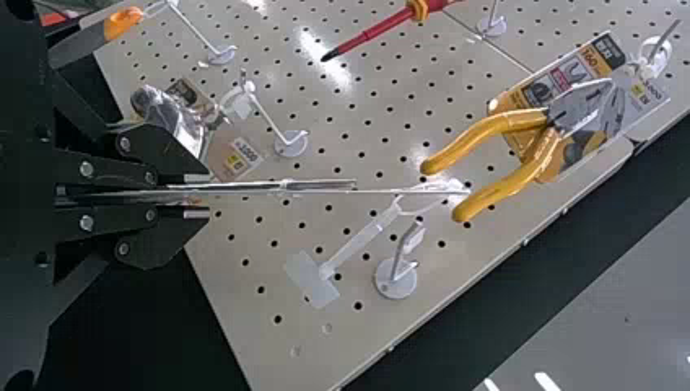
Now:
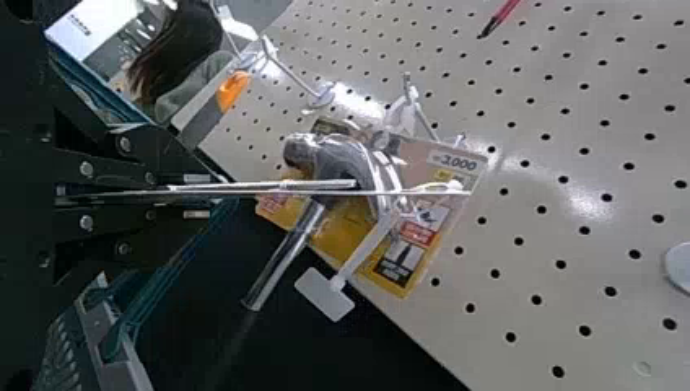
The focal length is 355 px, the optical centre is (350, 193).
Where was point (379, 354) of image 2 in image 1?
[171, 278]
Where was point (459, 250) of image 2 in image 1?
[261, 219]
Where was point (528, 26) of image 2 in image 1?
[399, 61]
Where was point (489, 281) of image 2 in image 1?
[267, 247]
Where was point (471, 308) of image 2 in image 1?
[246, 263]
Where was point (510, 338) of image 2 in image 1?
[262, 290]
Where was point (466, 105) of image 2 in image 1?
[323, 108]
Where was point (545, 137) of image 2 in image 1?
[362, 155]
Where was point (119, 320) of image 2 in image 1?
out of view
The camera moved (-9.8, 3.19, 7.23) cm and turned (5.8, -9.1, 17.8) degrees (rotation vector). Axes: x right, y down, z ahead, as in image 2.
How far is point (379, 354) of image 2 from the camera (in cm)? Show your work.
In image 1: (171, 278)
Lens distortion: small
With the camera's turn undone = (171, 278) rotated by (-5.8, 9.1, -17.8) degrees = (269, 352)
Shift in x = 269 - 379 = -110 px
Pixels from centre = 269 - 350 = -81 px
Depth = (focal length * move right - pixels from centre * move ahead) / shift = (355 * (-9.8) - (-81) * 7.23) / (-110) = (-3479 - (-585.63)) / (-110) = -2893.37 / (-110) = 26.3 cm
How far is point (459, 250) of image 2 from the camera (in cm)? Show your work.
In image 1: (261, 219)
Lens distortion: small
With the camera's turn undone = (261, 219) rotated by (-5.8, 9.1, -17.8) degrees = (335, 271)
Shift in x = 335 - 459 = -124 px
Pixels from centre = 335 - 350 = -15 px
Depth = (focal length * move right - pixels from centre * move ahead) / shift = (355 * (-9.8) - (-15) * 7.23) / (-124) = (-3479 - (-108.45)) / (-124) = -3370.55 / (-124) = 27.2 cm
